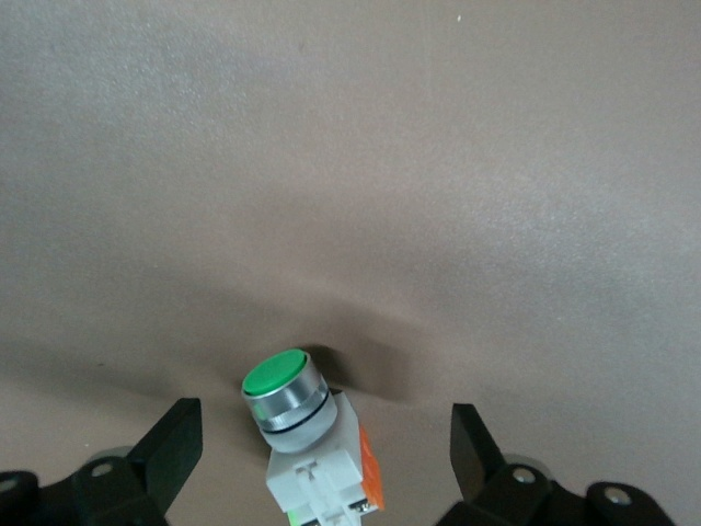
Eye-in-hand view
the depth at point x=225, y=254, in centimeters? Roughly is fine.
16

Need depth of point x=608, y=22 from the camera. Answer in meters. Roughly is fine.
0.14

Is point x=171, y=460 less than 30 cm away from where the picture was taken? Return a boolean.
True

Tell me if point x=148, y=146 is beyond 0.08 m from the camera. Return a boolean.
True

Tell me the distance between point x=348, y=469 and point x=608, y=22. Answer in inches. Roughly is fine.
7

